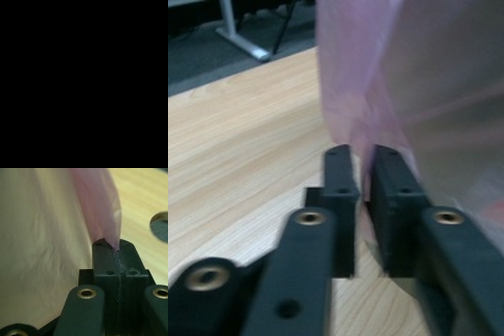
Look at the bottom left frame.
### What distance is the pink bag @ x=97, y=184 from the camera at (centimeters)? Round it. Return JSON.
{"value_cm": 13}

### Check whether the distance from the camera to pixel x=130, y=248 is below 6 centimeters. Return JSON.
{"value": false}

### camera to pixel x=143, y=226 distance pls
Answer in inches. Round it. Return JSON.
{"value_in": 10}

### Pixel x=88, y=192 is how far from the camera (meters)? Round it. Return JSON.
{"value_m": 0.14}

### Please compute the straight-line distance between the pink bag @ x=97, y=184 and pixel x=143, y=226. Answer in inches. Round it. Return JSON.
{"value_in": 6}

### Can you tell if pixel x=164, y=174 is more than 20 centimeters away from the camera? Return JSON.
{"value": true}

